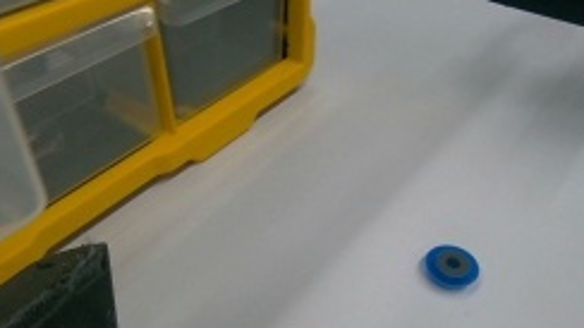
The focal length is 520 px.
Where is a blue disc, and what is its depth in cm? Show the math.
Pixel: (451, 264)
Opposite edges: (433, 248), (468, 284)
Apparent size = sqrt((468 - 433)^2 + (284 - 248)^2) = 50 px
Real size ≈ 2.7 cm
Depth = focal length * real size / apparent size = 520 * 2.7 / 50 = 28.1 cm
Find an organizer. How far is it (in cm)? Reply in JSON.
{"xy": [82, 87], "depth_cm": 25.8}
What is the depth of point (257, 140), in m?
0.361
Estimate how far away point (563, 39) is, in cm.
48.9
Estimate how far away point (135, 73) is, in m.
0.280
